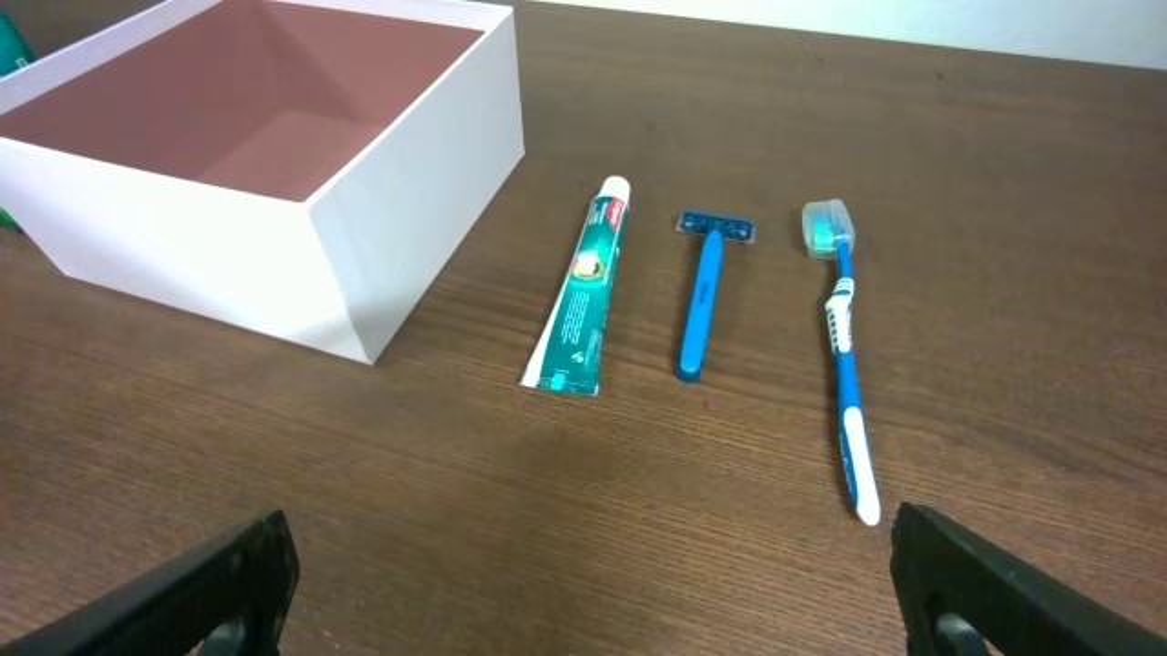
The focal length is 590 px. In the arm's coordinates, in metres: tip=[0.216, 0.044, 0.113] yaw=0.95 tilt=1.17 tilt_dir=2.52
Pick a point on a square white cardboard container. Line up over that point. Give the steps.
Square white cardboard container: at (310, 270)
Spot straight below the gripper: below the image
Offset right in the image: about -0.107 m
Offset up in the image: about 0.135 m
Image right, in the arm's axes = (cos(yaw), sin(yaw)) = (cos(0.95), sin(0.95)) = (0.582, 0.813)
Image up, in the arm's axes = (-sin(yaw), cos(yaw)) = (-0.813, 0.582)
Move = offset right * image right + offset up * image up = -0.107 * (0.582, 0.813) + 0.135 * (-0.813, 0.582) = (-0.172, -0.008) m
Target = tip + move = (0.216, 0.044) + (-0.172, -0.008) = (0.044, 0.036) m
Length of the move = sqrt((-0.172)^2 + (-0.008)^2) = 0.172 m
Lined up to begin with (within 0.02 m)? 0.172 >= 0.02, so no
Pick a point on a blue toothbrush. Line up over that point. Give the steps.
Blue toothbrush: at (828, 230)
Spot straight below the gripper: below the image
Offset right in the image: about 0.136 m
Offset up in the image: about 0.223 m
Image right, in the arm's axes = (cos(yaw), sin(yaw)) = (cos(0.95), sin(0.95)) = (0.582, 0.813)
Image up, in the arm's axes = (-sin(yaw), cos(yaw)) = (-0.813, 0.582)
Move = offset right * image right + offset up * image up = 0.136 * (0.582, 0.813) + 0.223 * (-0.813, 0.582) = (-0.102, 0.240) m
Target = tip + move = (0.216, 0.044) + (-0.102, 0.240) = (0.114, 0.284) m
Length of the move = sqrt((-0.102)^2 + 0.240^2) = 0.261 m
Lined up to begin with (within 0.02 m)? 0.261 >= 0.02, so no
